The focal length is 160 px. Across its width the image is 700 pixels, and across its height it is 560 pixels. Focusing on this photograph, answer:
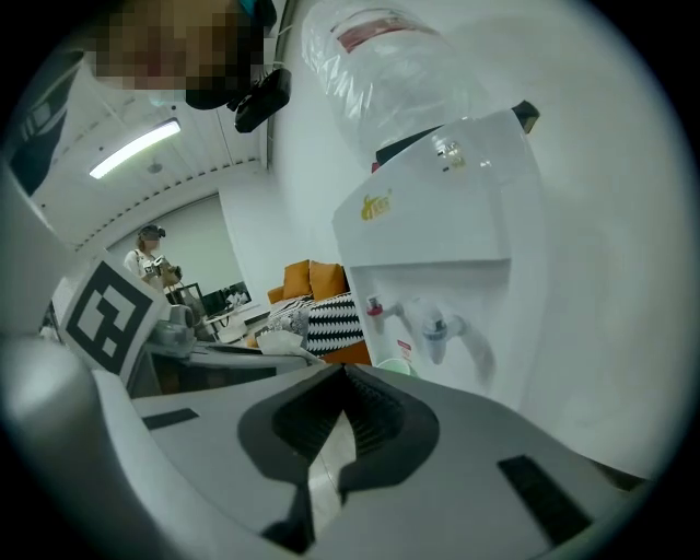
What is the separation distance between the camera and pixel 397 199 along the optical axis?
146 millimetres

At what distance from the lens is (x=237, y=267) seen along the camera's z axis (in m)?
2.650

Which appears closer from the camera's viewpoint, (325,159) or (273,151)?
(325,159)

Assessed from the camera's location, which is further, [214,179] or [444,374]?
[214,179]

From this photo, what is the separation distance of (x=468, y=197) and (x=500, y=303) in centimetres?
9.9

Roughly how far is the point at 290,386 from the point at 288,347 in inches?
2.99

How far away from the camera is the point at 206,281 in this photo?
96.30 inches

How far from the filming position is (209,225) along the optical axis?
238.1 centimetres

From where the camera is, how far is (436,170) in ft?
0.335

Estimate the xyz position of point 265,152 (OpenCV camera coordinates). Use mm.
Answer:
(-1361, -2087, 2126)

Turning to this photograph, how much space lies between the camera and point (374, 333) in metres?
0.322

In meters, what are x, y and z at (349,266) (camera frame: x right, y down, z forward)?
(0.001, -0.026, 0.292)

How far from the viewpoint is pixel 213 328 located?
2344 millimetres

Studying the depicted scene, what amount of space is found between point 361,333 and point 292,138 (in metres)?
1.765

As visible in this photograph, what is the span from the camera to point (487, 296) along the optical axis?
0.129 m

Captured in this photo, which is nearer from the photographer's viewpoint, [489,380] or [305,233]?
[489,380]

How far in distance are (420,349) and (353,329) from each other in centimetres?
46.0
